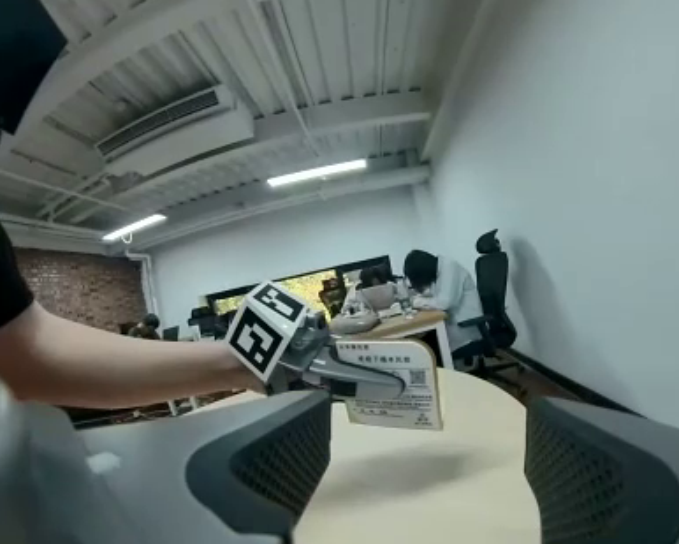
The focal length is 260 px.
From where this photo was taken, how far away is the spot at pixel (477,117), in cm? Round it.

173 cm.

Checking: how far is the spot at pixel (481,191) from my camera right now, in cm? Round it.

201 cm.

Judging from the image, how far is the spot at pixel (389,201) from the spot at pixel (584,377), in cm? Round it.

370 cm.

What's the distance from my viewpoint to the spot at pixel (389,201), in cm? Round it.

423 cm.

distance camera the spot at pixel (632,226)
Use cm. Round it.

63 cm.

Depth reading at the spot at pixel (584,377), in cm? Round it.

105 cm.

